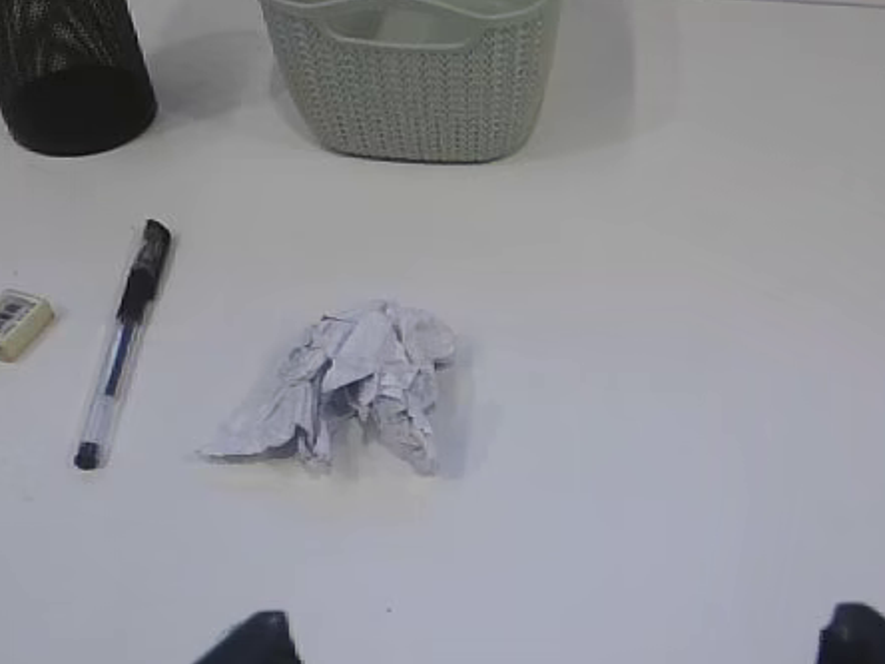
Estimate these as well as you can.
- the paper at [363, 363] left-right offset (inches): left: 2.8
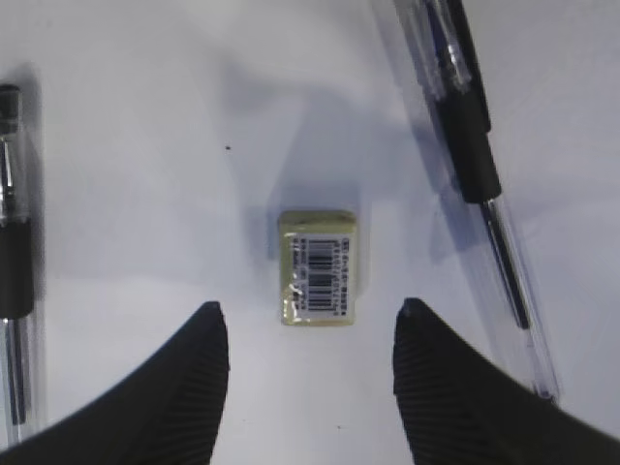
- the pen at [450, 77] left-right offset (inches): right: 1.4
